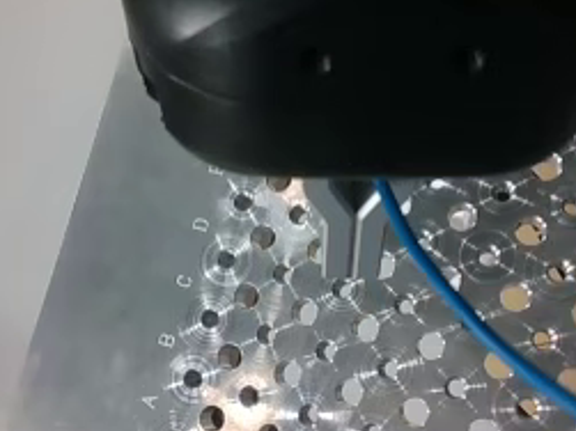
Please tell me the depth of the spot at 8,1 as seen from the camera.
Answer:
1.157 m.
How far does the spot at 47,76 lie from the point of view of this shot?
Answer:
1.108 m.
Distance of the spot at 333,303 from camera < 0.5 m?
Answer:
Yes.
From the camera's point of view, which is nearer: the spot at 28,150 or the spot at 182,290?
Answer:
The spot at 182,290.
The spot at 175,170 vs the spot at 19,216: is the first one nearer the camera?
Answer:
Yes.
